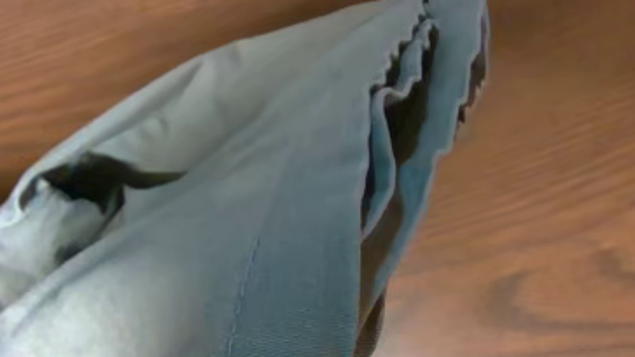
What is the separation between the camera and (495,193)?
391 millimetres

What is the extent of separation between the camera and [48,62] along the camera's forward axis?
18.25 inches

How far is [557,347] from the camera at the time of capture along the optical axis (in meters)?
0.370

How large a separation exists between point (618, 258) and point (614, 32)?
15.3 cm

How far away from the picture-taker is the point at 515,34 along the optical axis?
1.325ft

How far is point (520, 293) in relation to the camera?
379 millimetres

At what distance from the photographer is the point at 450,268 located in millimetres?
389

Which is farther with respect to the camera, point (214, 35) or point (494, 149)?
point (214, 35)

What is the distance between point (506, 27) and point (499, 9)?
1.4 centimetres

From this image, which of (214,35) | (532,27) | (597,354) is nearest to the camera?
(597,354)

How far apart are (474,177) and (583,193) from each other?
7.1 cm

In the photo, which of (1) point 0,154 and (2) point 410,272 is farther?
(1) point 0,154

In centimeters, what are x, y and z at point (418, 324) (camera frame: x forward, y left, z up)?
(38.7, -7.0, -10.1)

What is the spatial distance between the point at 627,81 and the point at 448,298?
18.9 centimetres

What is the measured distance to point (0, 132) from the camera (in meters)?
0.462

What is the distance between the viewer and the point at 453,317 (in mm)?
384

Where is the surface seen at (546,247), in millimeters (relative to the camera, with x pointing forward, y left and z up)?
(380, -154, -47)

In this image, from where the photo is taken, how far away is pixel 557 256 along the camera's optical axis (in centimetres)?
37.8

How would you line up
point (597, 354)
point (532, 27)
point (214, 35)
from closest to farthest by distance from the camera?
point (597, 354) < point (532, 27) < point (214, 35)

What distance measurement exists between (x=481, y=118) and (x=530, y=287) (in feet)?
0.396

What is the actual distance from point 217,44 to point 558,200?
0.894ft

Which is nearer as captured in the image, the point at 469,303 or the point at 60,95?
the point at 469,303

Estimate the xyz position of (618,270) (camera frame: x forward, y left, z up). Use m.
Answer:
(0.371, -0.198, -0.061)
